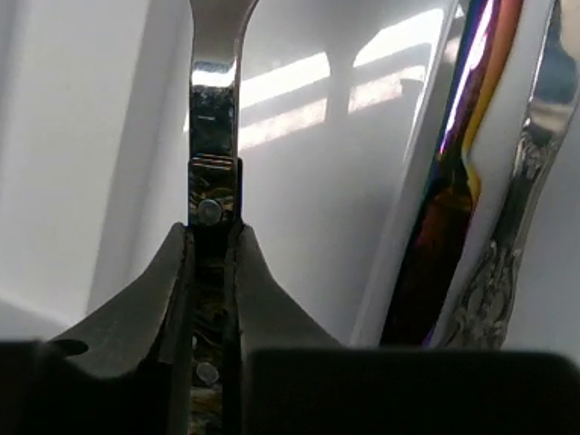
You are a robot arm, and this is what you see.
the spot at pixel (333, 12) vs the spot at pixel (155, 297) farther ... the spot at pixel (333, 12)
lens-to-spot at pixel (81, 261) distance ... 26.1 centimeters
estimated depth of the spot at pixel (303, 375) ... 3.4 centimeters
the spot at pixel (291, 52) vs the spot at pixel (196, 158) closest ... the spot at pixel (196, 158)
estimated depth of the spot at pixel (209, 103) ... 13.1 centimeters
